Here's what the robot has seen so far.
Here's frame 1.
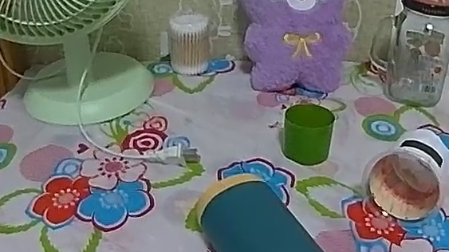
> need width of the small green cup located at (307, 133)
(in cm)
5.1
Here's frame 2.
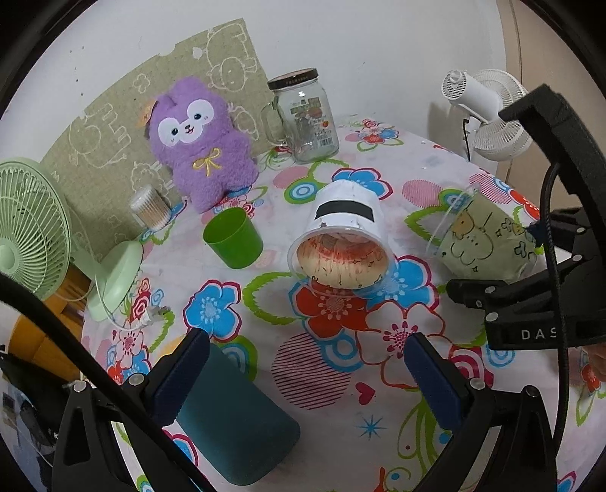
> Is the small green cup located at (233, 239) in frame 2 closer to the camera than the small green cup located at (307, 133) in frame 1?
yes
